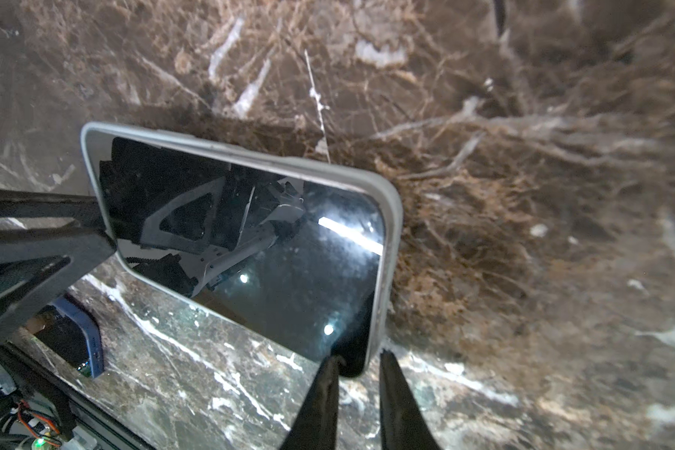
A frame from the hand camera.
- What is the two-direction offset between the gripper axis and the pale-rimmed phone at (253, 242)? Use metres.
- 0.040 metres left, 0.038 metres up
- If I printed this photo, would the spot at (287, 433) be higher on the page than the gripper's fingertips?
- no
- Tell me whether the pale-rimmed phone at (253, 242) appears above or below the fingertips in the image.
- above
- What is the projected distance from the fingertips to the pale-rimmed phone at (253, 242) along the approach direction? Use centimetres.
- 2.3 centimetres
